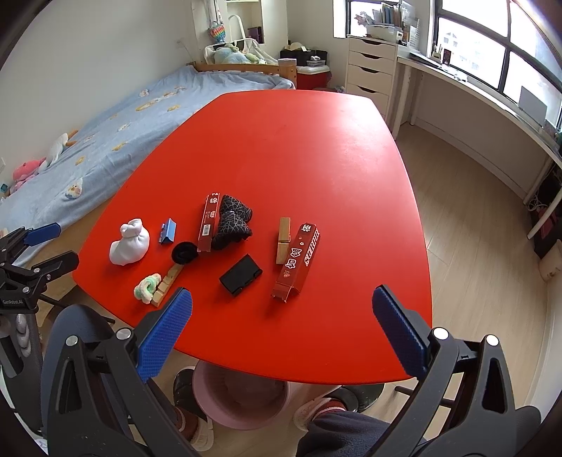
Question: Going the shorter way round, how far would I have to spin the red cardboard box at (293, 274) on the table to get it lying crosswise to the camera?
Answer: 69°

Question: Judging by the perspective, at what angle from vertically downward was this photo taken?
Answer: 38°

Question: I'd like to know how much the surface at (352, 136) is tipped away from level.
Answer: 0°

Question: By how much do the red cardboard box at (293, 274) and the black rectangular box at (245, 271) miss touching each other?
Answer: 22 mm

